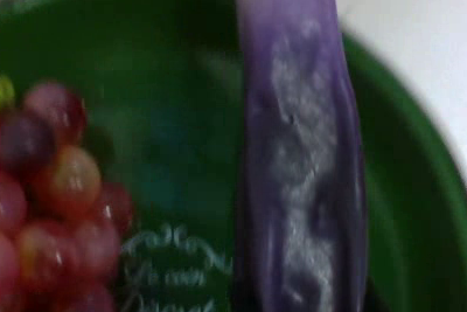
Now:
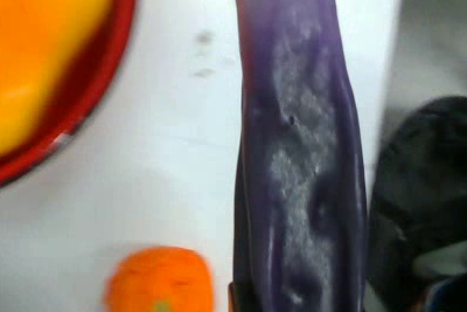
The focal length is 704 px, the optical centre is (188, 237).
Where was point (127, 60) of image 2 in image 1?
out of view
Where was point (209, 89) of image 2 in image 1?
out of view
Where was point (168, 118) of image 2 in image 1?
out of view
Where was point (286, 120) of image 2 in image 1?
moved
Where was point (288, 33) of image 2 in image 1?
moved
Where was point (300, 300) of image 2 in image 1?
moved
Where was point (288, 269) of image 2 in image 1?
moved
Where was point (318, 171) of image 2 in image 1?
moved
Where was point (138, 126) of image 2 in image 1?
out of view
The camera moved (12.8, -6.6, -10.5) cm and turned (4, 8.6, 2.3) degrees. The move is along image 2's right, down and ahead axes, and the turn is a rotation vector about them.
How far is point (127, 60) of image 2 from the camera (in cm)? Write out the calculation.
Match in image 1: out of view, so can't triangulate
Estimated depth ≈ 39.1 cm
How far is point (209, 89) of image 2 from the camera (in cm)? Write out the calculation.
Match in image 1: out of view, so can't triangulate
Estimated depth ≈ 39.3 cm
